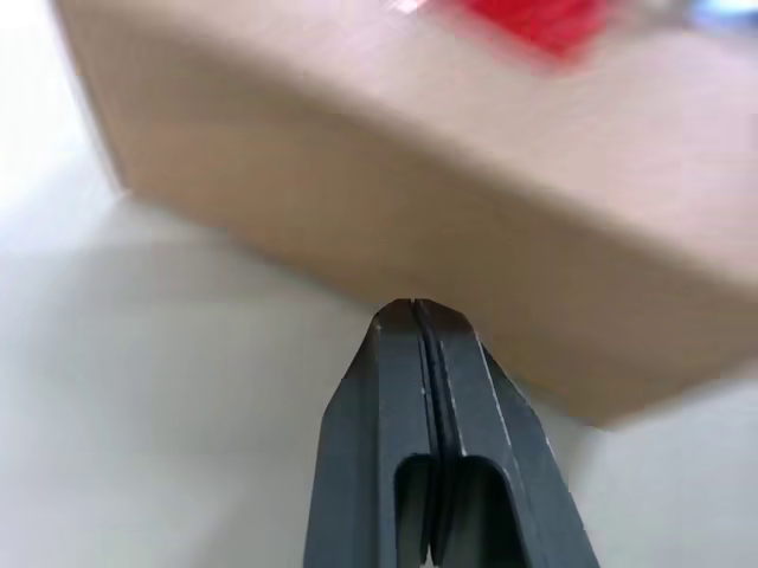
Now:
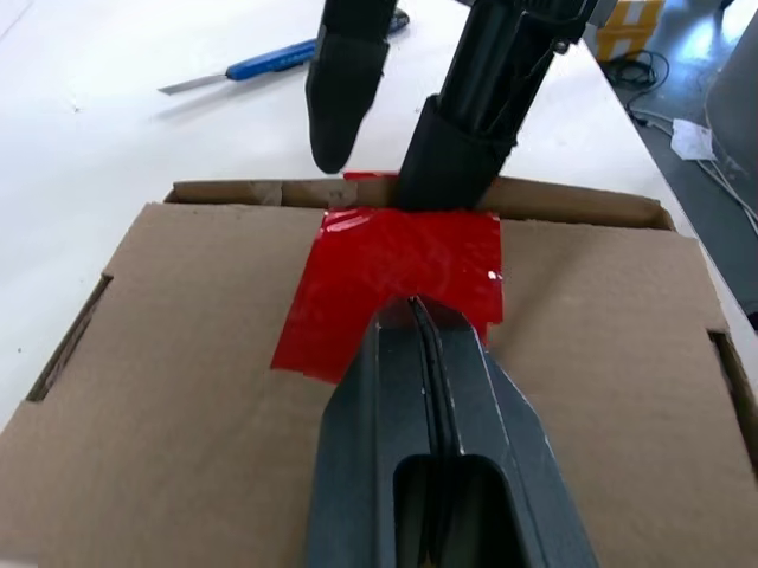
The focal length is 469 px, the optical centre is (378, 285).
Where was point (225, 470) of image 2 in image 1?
out of view
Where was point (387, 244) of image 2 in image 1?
out of view
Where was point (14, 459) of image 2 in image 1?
out of view
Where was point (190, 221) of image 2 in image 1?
out of view
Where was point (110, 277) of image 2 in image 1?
out of view
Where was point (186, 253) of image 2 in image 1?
out of view
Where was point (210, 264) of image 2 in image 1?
out of view
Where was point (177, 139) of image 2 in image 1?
out of view
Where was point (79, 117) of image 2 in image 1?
out of view
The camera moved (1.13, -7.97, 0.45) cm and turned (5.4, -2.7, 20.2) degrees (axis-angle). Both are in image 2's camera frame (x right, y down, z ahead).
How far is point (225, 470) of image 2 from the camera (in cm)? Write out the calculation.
Same point in image 1: out of view, so can't triangulate
Estimated depth ~ 8.5 cm
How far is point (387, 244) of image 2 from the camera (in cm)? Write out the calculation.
Same point in image 1: out of view, so can't triangulate
Estimated depth ~ 11.6 cm
